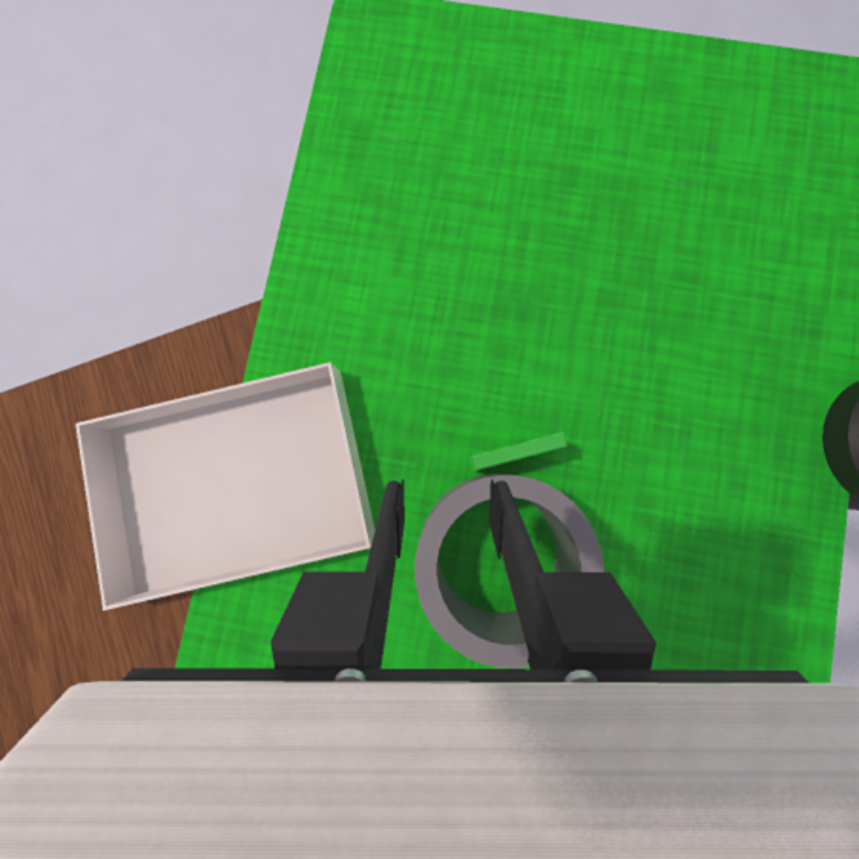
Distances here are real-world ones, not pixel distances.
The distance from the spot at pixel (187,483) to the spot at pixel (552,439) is 0.236 meters.
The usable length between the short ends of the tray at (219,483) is 0.159 meters.
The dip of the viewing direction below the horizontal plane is 84 deg.
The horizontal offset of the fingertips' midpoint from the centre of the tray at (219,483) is 0.137 meters.
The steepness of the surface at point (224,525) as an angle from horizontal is 0 deg.
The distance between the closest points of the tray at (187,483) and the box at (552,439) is 0.070 meters.
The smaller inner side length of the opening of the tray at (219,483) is 0.111 meters.
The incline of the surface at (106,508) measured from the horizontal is 90 deg.
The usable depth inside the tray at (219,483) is 0.023 meters.
